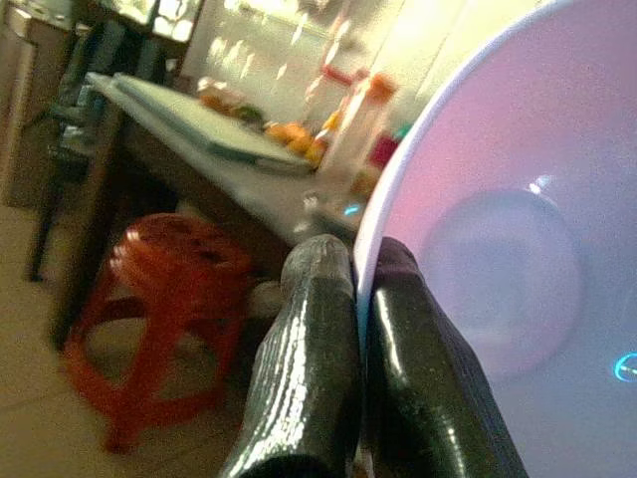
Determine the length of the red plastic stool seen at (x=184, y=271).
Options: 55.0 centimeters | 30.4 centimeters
55.0 centimeters
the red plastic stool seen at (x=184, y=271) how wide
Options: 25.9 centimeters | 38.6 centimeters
38.6 centimeters
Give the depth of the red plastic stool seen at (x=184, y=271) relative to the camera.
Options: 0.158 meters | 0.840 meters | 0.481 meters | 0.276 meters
0.840 meters
